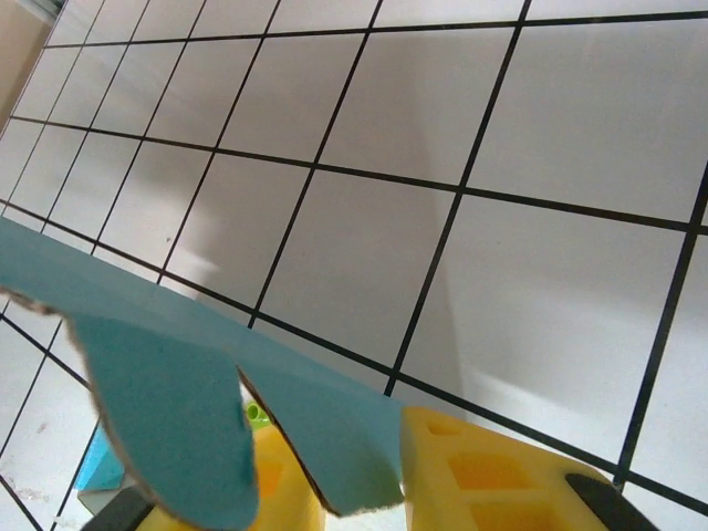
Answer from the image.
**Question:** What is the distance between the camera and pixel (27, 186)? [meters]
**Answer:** 0.470 meters.

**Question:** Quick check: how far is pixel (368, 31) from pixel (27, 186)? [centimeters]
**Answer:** 41.3 centimeters.

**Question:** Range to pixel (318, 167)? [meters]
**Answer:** 0.278 meters.

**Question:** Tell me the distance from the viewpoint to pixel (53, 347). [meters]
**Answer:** 0.362 meters.

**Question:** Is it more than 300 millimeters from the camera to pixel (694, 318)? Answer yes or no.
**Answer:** No.

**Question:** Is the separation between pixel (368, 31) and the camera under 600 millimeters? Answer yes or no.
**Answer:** Yes.

